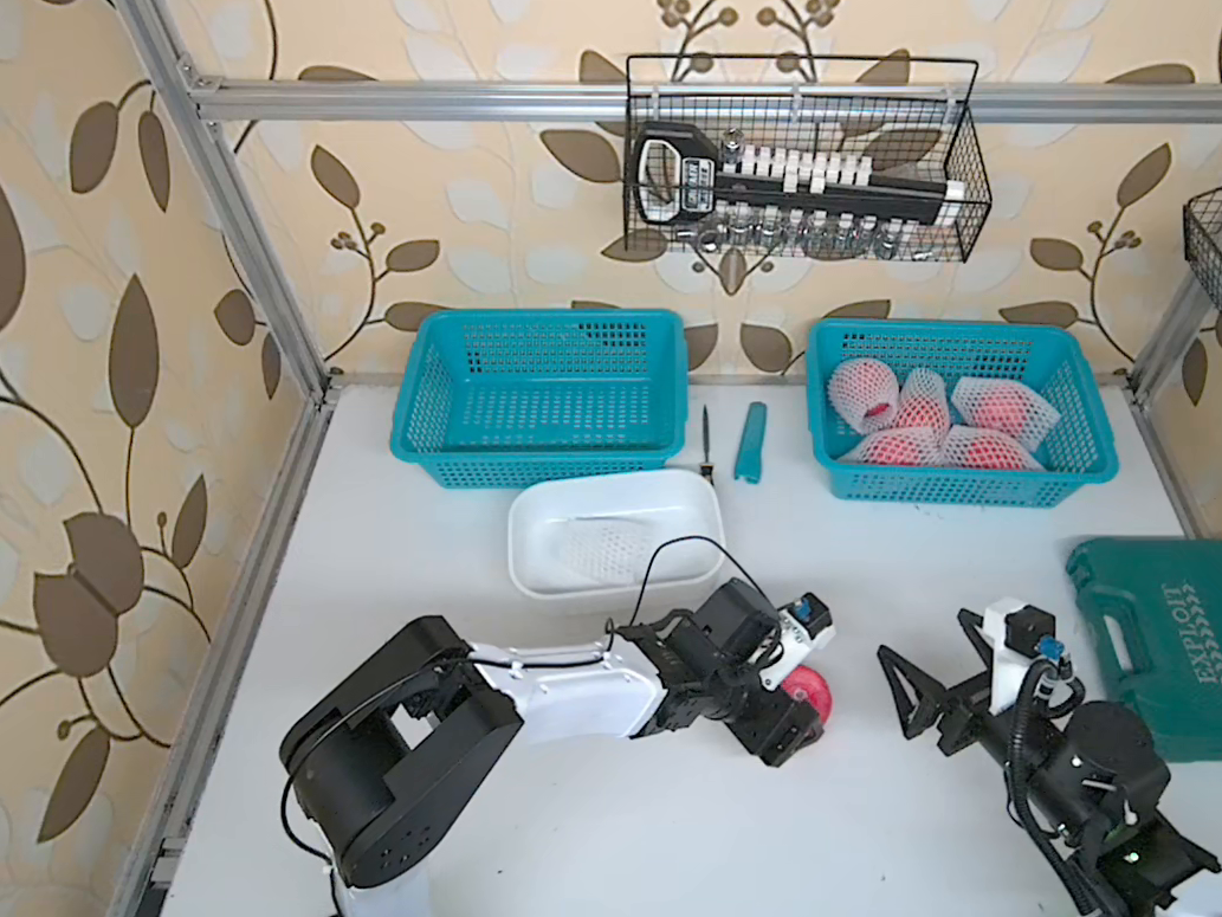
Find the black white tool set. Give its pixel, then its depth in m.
(683, 170), 0.847 m
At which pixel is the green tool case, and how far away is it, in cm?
(1198, 651), 90.4 cm
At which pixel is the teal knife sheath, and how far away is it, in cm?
(750, 450), 115.6 cm
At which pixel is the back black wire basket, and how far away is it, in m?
(743, 156), 0.826 m
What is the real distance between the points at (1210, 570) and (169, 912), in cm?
112.2
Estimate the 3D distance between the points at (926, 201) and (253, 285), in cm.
83.4
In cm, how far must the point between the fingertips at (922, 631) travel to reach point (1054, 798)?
17.8
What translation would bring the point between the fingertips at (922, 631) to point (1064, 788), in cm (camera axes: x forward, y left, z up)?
-15.7, -6.1, -8.7
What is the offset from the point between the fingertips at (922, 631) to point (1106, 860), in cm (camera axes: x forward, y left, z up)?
-16.4, -8.9, -13.7
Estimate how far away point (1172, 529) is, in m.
1.070
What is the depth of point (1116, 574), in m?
0.972
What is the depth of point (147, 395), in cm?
90.9
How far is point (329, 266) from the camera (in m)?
1.129
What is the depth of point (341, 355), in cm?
124.7
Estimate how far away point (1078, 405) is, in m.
1.086
